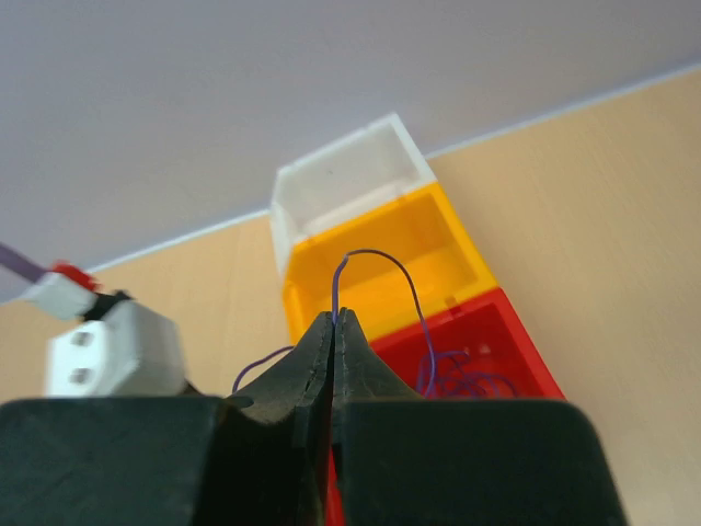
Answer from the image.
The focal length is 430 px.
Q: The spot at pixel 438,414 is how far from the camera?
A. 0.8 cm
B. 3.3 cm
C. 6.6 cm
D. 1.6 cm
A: B
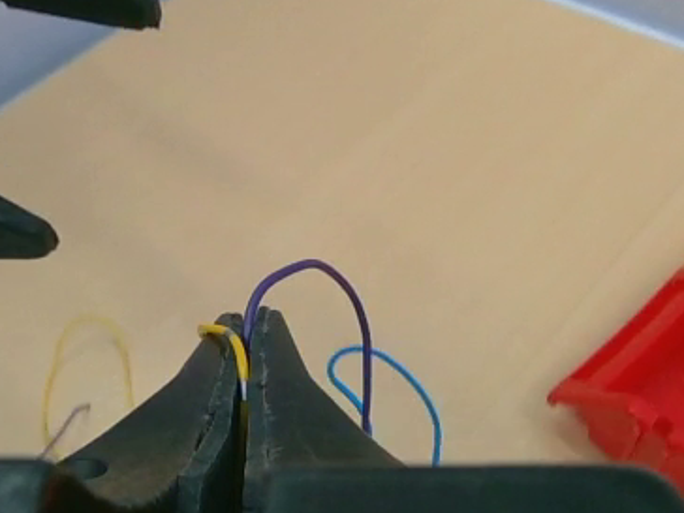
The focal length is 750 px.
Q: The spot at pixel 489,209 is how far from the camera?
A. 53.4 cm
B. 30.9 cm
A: A
